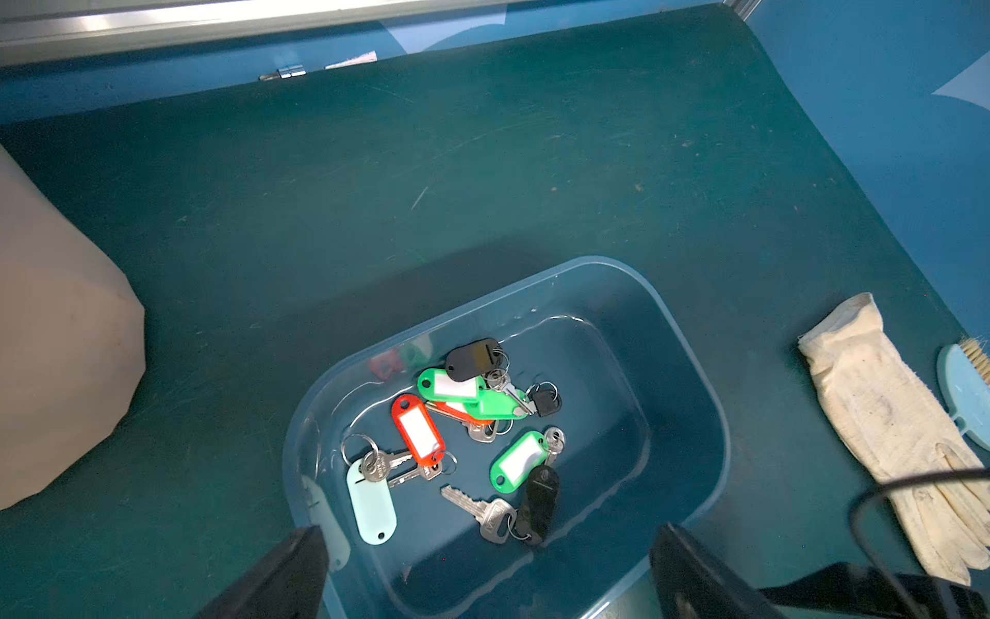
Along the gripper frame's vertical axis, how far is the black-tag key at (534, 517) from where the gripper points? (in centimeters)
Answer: For the arm to point straight at the black-tag key at (534, 517), its up/down shift in the gripper frame is 12.0 centimeters down.
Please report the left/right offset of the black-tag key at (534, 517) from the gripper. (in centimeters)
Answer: Centering the tool tip on the black-tag key at (534, 517) calls for a sideways translation of 2.9 centimeters right.
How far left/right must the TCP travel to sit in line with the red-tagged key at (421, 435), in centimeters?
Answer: To line the gripper up with the red-tagged key at (421, 435), it needs to move 4.5 centimeters left.
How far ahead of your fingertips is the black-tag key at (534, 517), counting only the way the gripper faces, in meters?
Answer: The approach depth from the fingertips to the black-tag key at (534, 517) is about 0.087 meters.
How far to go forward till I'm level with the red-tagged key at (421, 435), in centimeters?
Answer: The along-axis distance from the fingertips to the red-tagged key at (421, 435) works out to 11.0 centimeters.
